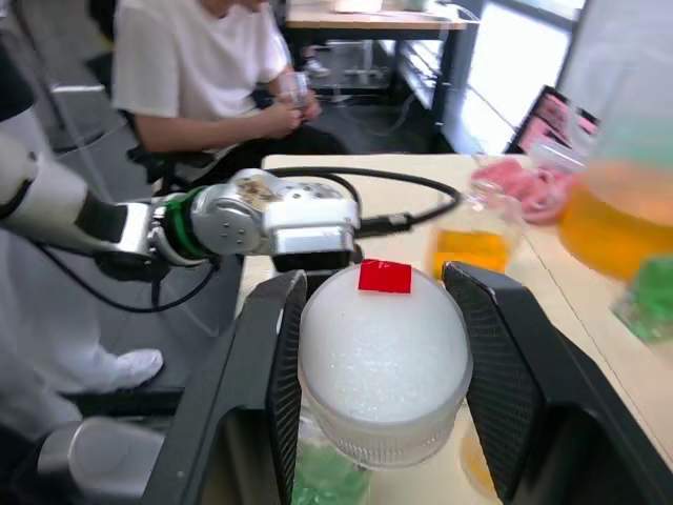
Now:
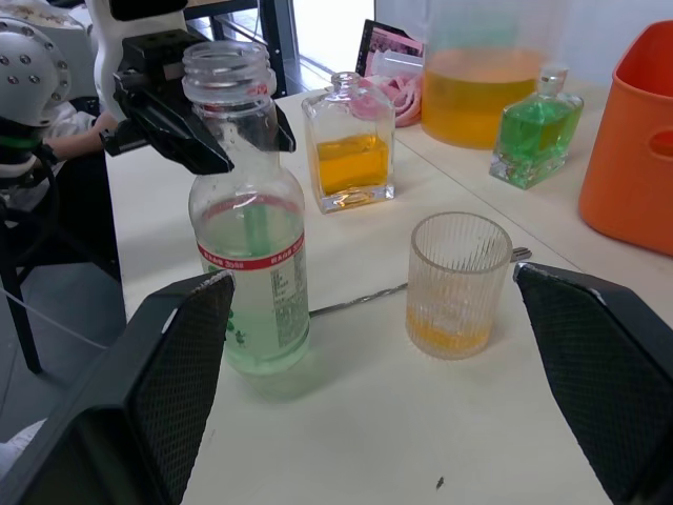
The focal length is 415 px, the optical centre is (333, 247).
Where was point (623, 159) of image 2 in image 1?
out of view
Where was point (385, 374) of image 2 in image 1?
[422, 485]
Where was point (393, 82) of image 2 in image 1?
[543, 175]
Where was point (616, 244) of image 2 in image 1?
out of view
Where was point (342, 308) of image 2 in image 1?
hidden
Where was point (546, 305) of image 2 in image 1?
on the gripper
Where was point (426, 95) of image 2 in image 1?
[570, 205]
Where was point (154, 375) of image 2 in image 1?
on the gripper
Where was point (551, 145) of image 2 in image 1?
out of view
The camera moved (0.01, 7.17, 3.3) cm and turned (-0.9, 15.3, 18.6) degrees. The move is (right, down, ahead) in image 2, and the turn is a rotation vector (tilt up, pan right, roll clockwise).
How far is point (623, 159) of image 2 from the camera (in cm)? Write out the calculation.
Match in image 1: out of view, so can't triangulate
Estimated depth ≈ 36.5 cm
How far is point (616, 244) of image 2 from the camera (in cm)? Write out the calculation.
Match in image 1: out of view, so can't triangulate
Estimated depth ≈ 40.5 cm
